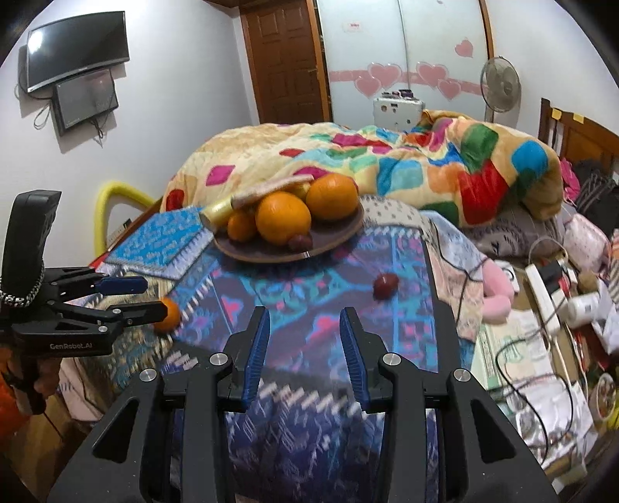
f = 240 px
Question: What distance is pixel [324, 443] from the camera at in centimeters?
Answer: 11.5 centimeters.

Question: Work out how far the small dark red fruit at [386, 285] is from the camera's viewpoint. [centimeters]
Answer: About 19.8 centimeters from the camera.

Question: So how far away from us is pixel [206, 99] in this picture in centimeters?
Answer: 169.9 centimeters, roughly.

